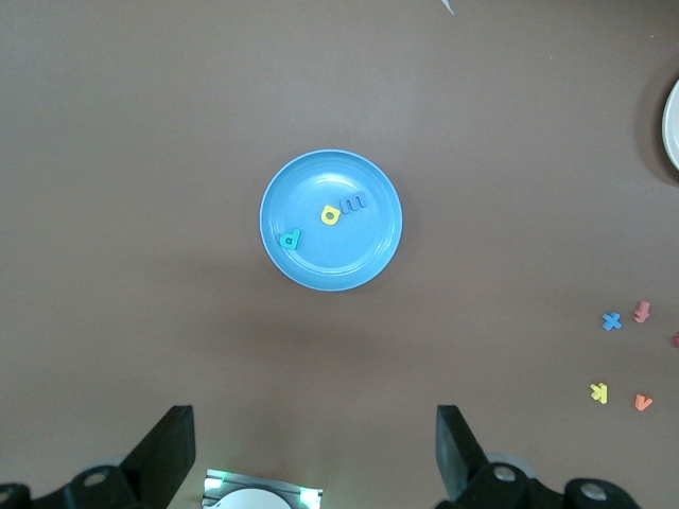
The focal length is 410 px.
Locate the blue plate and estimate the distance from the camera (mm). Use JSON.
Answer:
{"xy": [351, 265], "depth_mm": 598}

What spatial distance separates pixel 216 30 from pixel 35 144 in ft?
0.978

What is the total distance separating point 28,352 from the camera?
625 mm

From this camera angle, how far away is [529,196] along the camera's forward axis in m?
0.595

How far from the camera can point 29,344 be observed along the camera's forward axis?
2.040ft

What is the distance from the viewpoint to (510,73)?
561mm

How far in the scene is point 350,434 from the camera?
2.180ft

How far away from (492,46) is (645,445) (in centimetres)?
68.6

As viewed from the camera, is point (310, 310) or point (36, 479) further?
point (36, 479)

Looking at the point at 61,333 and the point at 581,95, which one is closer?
the point at 581,95

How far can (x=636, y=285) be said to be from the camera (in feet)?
2.053

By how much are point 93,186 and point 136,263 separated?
0.403ft

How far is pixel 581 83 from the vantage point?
565mm

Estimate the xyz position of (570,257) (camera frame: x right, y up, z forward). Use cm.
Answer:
(34.2, 0.3, 61.5)

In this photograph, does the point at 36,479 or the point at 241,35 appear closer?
the point at 241,35

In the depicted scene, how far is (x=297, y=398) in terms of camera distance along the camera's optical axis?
2.131 ft

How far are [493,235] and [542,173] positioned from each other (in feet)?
0.367

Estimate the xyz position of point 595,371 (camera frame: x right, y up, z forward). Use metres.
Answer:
(0.405, -0.180, 0.653)
